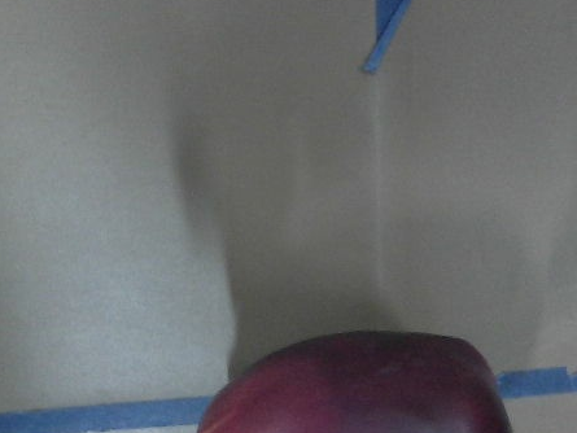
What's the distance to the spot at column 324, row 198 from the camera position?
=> 16.9 centimeters
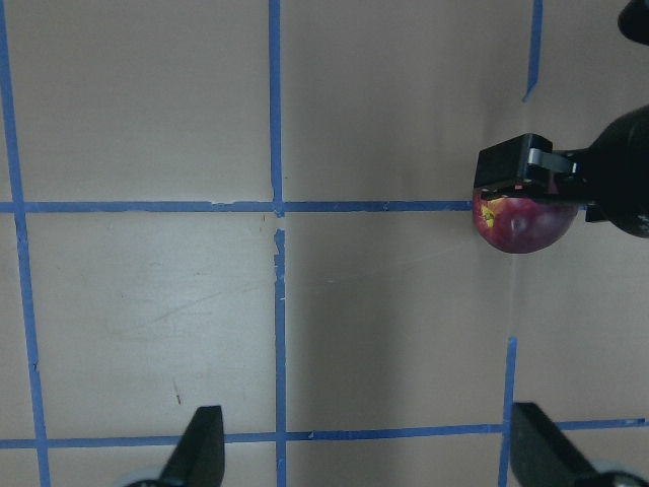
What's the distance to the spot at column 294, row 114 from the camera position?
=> 43.7 centimeters
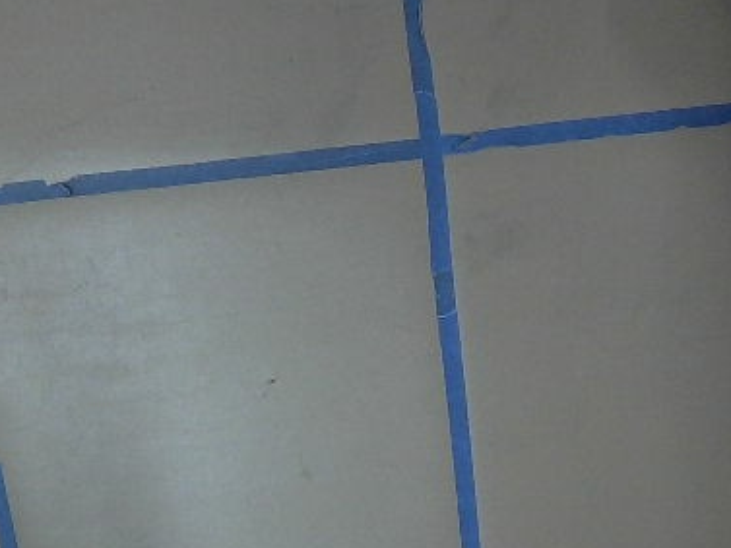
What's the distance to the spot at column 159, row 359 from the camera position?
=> 46.8 centimeters
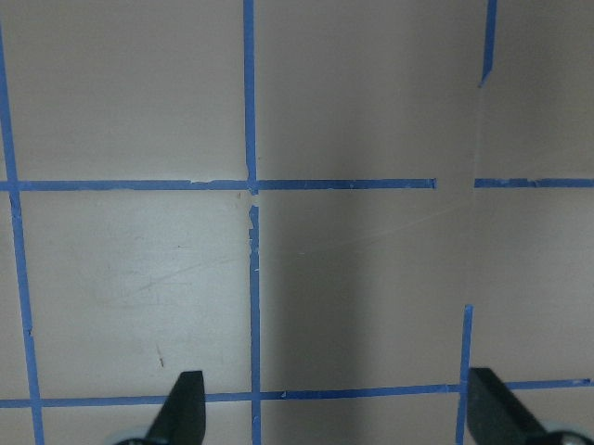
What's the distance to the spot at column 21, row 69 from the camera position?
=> 41.2 centimeters
